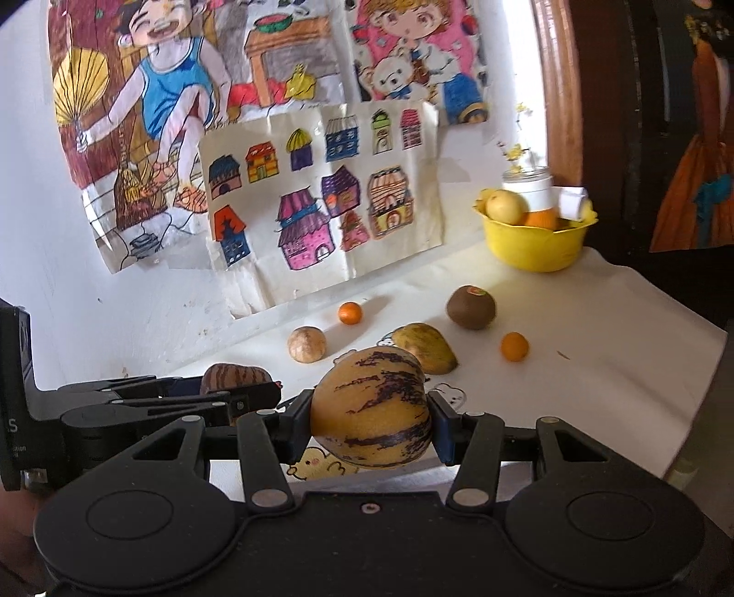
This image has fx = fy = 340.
### So that the arms' paths don't cross, which object should the right-hand arm in the image handle, the small orange located at <513, 347> or the brown round melon?
the small orange

### Is `depth(the brown round melon) - depth(the small orange located at <513, 347>)` negative or positive?
negative

### Suppose the brown round melon and the small orange located at <513, 347> traded spots. Would the brown round melon then be nearer the camera than the small orange located at <513, 347>?
no

### Which way should the small orange located at <513, 347> slide to reach the farther side edge of the photo, left or right?
left

